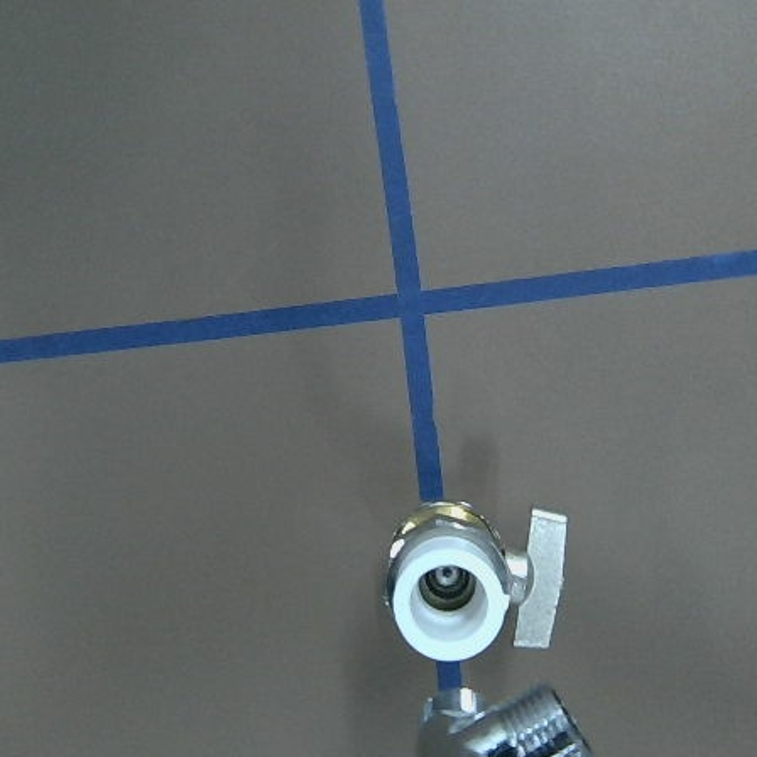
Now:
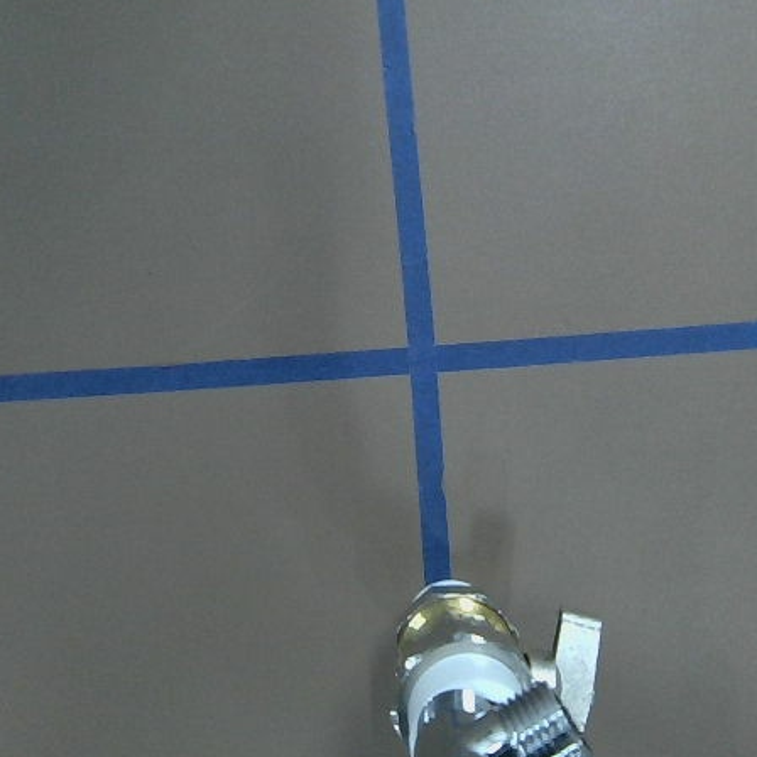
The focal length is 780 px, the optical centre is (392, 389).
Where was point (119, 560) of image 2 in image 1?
[152, 492]
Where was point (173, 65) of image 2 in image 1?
[183, 56]
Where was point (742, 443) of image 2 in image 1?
[701, 366]
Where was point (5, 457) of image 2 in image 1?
[52, 405]
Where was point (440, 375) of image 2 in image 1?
[426, 317]
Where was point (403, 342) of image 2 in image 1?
[392, 289]
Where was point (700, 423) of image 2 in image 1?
[662, 350]
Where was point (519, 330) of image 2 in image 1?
[495, 274]
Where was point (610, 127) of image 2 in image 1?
[570, 88]
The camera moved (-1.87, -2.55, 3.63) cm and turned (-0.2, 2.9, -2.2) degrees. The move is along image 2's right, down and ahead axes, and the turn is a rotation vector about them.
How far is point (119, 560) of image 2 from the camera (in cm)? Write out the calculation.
In image 1: (152, 492)
Lens distortion: small
Corrected for the turn = (152, 492) rotated by (0.2, -2.9, 2.2) degrees = (104, 481)
Shift in y = 481 − 560 = -79 px
Pixels from centre = 481 − 389 = 92 px
Depth = (focal length × move down − pixels from centre × move ahead) ÷ shift = (780 × (-2.55) − 92 × 3.63) ÷ (-79) = (-1989 − 333.96) ÷ (-79) = -2322.96 ÷ (-79) = 29.4 cm
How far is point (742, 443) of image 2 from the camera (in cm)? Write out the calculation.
In image 1: (701, 366)
Lens distortion: small
Corrected for the turn = (701, 366) rotated by (0.2, -2.9, 2.2) degrees = (657, 375)
Shift in x = 657 − 742 = -85 px
Pixels from centre = 657 − 392 = 265 px
Depth = (focal length × move right − pixels from centre × move ahead) ÷ shift = (780 × (-1.87) − 265 × 3.63) ÷ (-85) = (-1458.6 − 961.95) ÷ (-85) = -2420.55 ÷ (-85) = 28.5 cm
